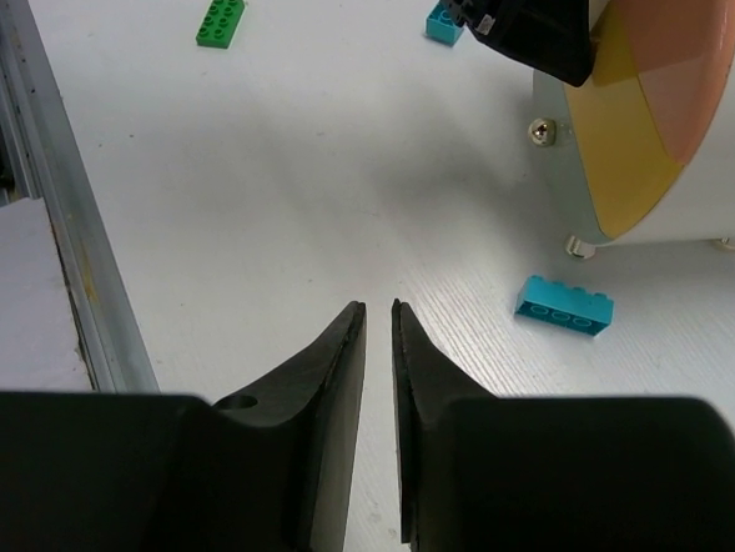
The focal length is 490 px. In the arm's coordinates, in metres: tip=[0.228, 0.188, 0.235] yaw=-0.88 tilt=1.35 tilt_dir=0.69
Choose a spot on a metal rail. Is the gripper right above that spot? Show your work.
Metal rail: pixel (97, 242)
Spot straight below the gripper: (386, 422)
Gap right in the picture ≈ -0.246 m
Gap up in the picture ≈ 0.140 m
Picture right, in the arm's axes = (cos(yaw), sin(yaw)) = (cos(-0.88), sin(-0.88)) = (0.637, -0.771)
Picture up, in the arm's axes = (-sin(yaw), cos(yaw)) = (0.771, 0.637)
Move = gap right · picture right + gap up · picture up = -0.246 · (0.637, -0.771) + 0.140 · (0.771, 0.637) = (-0.049, 0.279) m
New position = tip + move = (0.228, 0.188) + (-0.049, 0.279) = (0.179, 0.467) m
Length of the move = √((-0.049)² + 0.279²) = 0.283 m
Lined up (within 0.02 m)? 0.283 ≥ 0.02, so no
